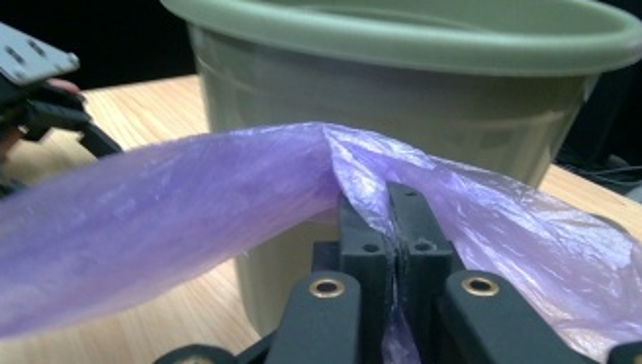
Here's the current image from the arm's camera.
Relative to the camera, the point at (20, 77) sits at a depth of 305mm.
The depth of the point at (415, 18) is 301mm.
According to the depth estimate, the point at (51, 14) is 1128mm from the camera.
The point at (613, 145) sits 1666mm from the camera.
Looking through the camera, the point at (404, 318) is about 80mm away.
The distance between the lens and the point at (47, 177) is 399mm.
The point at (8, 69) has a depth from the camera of 300mm.
